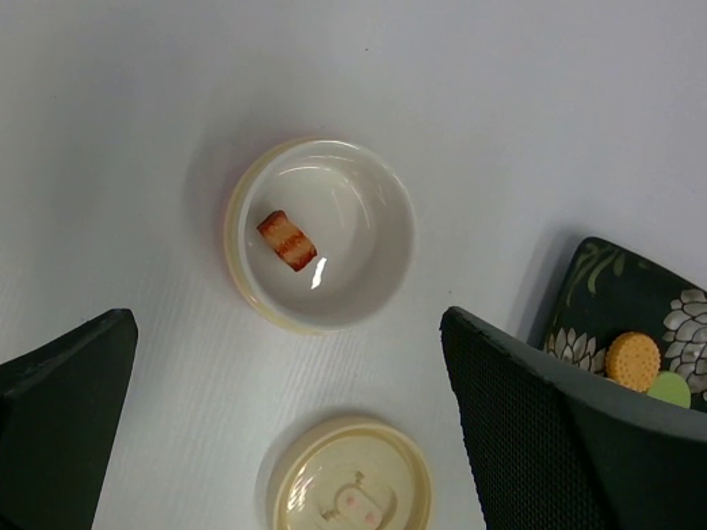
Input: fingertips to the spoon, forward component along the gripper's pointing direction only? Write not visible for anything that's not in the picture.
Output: not visible
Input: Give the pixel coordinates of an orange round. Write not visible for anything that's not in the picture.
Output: (633,359)
